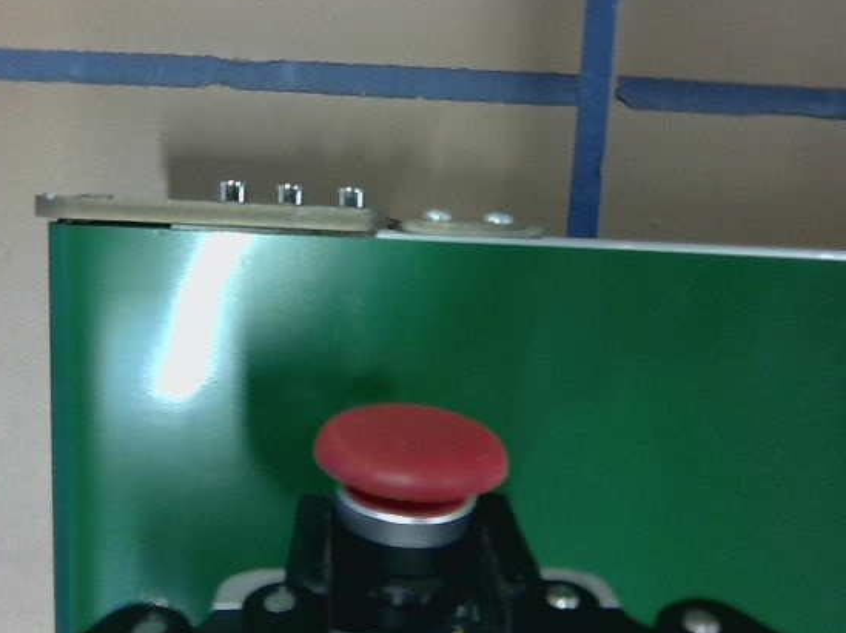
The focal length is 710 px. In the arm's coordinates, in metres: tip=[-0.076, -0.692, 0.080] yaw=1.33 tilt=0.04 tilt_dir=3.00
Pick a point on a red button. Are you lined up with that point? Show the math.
Red button: at (419, 456)
Where the gripper would land: (412, 537)
Offset right in the image ≈ 0.002 m
Offset up in the image ≈ 0.023 m
Image right, in the arm's axes = (cos(yaw), sin(yaw)) = (cos(1.33), sin(1.33)) = (0.238, 0.971)
Image up, in the arm's axes = (-sin(yaw), cos(yaw)) = (-0.971, 0.238)
Move = offset right × image right + offset up × image up = 0.002 × (0.238, 0.971) + 0.023 × (-0.971, 0.238) = (-0.022, 0.007) m
Target = tip + move = (-0.076, -0.692) + (-0.022, 0.007) = (-0.098, -0.685) m
Length of the move = √((-0.022)² + 0.007²) = 0.023 m
Lined up (within 0.02 m)? 0.023 ≥ 0.02, so no
